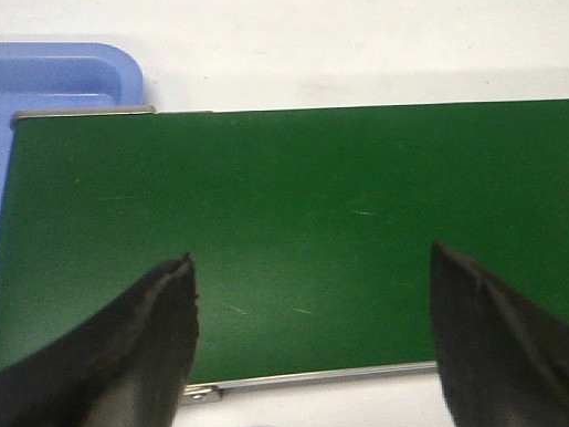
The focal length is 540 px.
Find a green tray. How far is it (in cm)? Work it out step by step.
Pixel: (308, 212)
Edges: (315, 109), (324, 370)
Apparent size = √((324 − 315)² + (370 − 109)²) = 261 px
Physical size ≈ 14.7 cm
Distance from the camera = focal length × physical size / apparent size = 540 × 14.7 / 261 = 30.4 cm
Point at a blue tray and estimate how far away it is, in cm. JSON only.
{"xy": [4, 79], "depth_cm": 37.6}
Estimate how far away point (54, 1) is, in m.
0.427
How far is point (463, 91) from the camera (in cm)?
41.8
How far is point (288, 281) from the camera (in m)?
0.282
